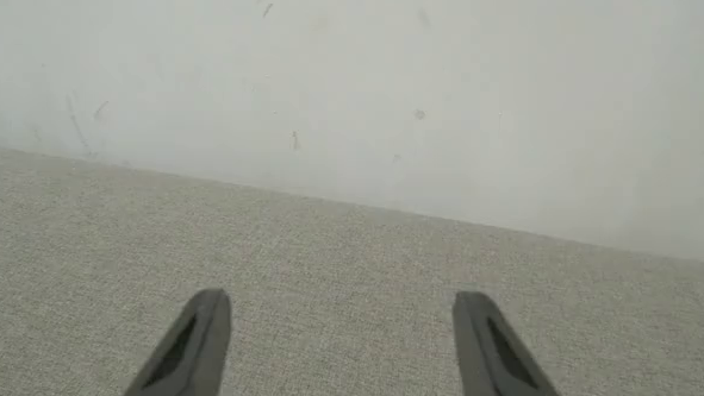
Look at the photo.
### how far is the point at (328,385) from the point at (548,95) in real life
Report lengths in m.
0.364 m.

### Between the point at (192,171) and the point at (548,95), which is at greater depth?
The point at (192,171).

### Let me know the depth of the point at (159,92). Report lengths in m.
0.630 m.

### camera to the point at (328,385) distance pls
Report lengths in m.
0.293 m.

